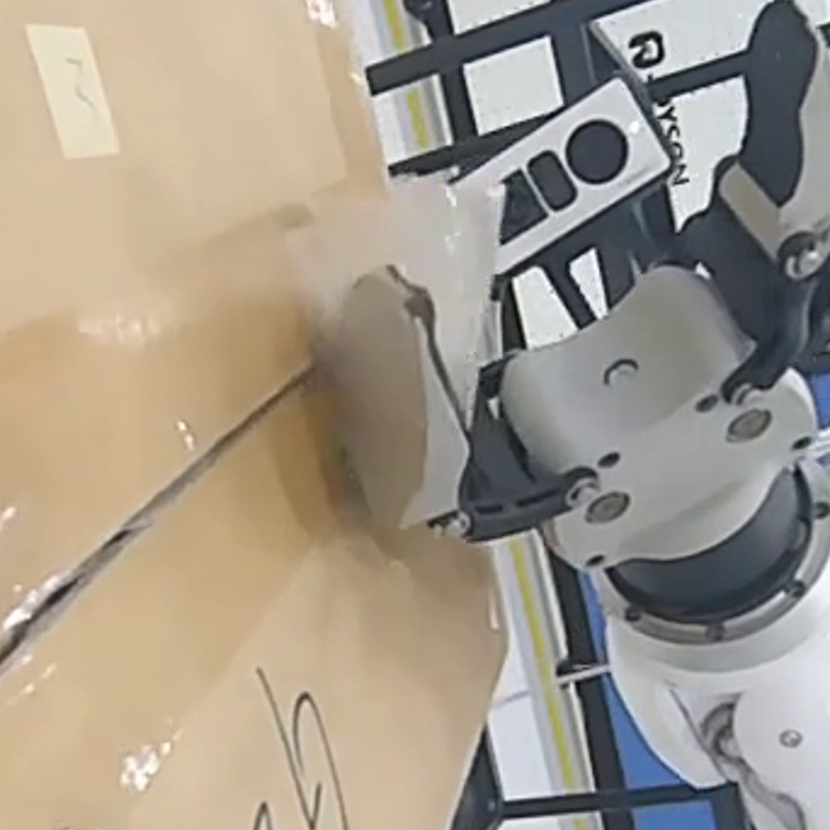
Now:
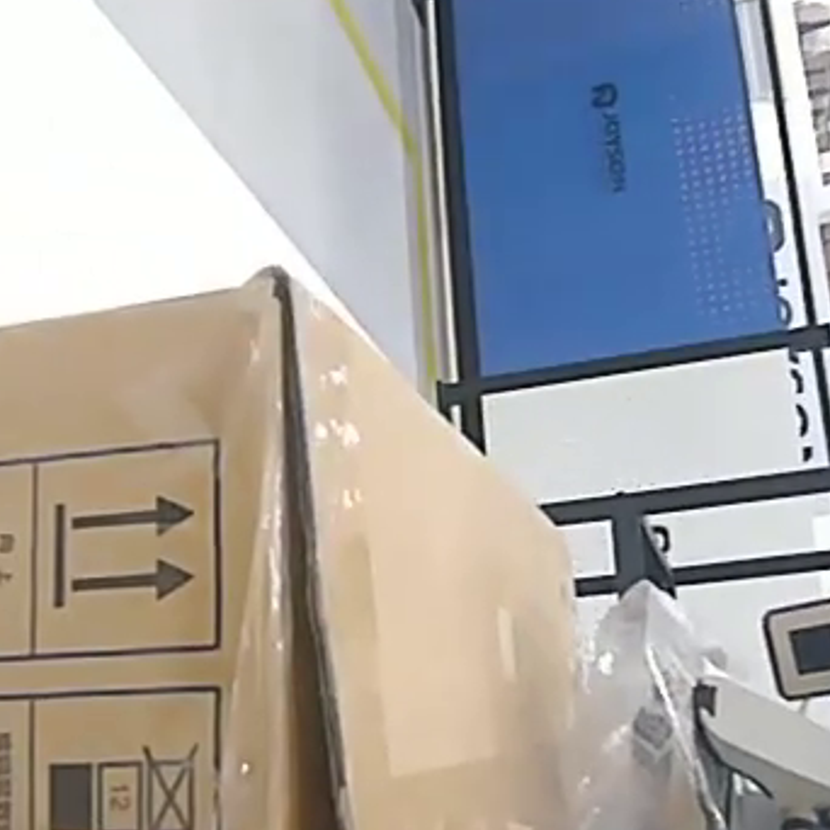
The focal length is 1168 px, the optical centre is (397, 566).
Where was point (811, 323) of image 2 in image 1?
out of view
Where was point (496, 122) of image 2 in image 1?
out of view
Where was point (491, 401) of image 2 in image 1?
out of view
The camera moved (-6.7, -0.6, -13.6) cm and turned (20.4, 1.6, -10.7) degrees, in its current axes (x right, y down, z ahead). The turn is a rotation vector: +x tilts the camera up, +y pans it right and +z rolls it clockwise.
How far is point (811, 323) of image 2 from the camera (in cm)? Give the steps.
Match in image 1: out of view, so can't triangulate
Estimated depth ≈ 325.4 cm
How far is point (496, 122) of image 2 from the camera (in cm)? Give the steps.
Match in image 1: out of view, so can't triangulate
Estimated depth ≈ 361.0 cm
